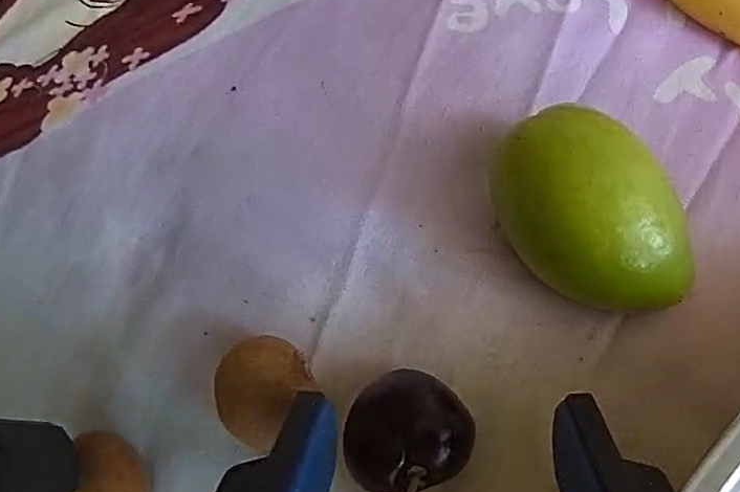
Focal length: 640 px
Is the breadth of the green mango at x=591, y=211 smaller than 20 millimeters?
No
